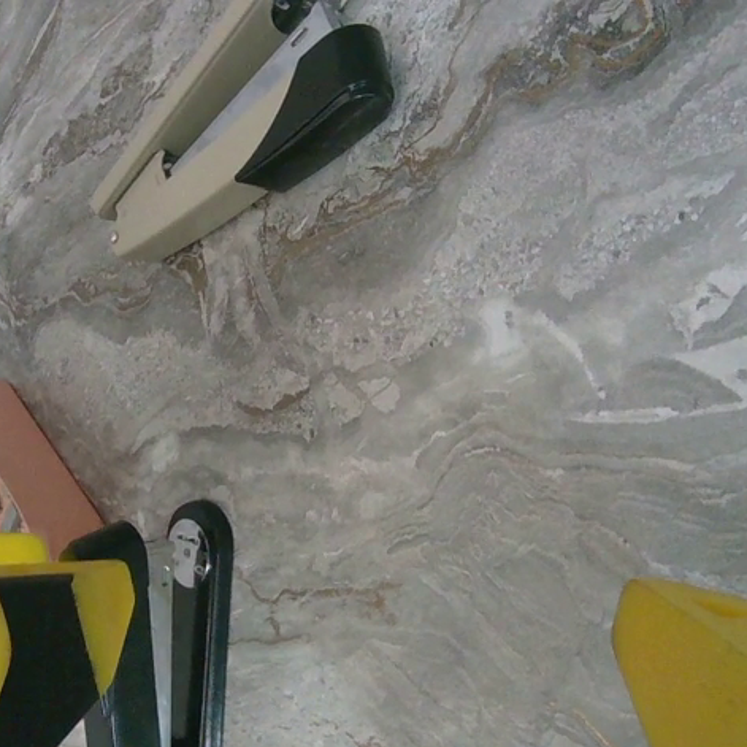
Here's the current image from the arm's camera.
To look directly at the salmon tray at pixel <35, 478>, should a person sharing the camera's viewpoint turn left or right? left
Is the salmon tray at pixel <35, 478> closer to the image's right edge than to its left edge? no
